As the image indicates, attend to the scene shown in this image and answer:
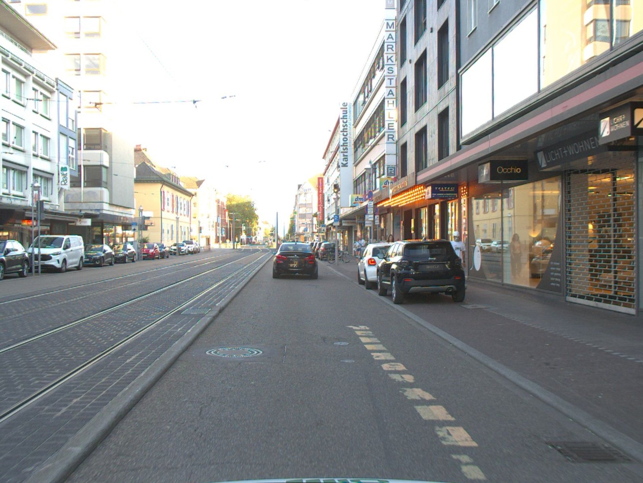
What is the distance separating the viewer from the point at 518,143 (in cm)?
1451

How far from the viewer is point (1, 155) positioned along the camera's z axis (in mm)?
36648

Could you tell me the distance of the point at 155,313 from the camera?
13302mm

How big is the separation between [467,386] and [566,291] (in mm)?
9678

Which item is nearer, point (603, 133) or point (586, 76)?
point (603, 133)

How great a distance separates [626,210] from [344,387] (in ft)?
28.1

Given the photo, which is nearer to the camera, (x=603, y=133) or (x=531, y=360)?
(x=531, y=360)

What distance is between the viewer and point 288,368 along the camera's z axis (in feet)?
26.2

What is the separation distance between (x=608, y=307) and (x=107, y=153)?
5354 cm

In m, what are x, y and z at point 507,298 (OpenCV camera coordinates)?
(4.77, 1.38, 16.81)

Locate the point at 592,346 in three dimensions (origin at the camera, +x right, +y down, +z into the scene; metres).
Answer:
(3.90, 1.44, 9.48)

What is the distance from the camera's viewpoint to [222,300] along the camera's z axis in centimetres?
1593

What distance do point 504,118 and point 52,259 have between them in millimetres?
25528

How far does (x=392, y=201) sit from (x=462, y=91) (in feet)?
44.0

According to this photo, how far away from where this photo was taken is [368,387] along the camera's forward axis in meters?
7.06

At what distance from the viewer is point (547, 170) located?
1571cm

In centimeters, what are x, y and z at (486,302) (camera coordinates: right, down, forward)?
(404, 143, 1606)

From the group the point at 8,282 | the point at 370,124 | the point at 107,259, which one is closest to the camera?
the point at 8,282

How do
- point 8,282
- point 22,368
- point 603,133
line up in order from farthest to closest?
point 8,282 → point 603,133 → point 22,368

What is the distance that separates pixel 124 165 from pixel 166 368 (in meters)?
60.1

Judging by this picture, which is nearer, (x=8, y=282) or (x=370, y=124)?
(x=8, y=282)

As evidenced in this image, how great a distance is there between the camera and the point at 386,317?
1359cm

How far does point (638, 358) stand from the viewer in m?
8.44
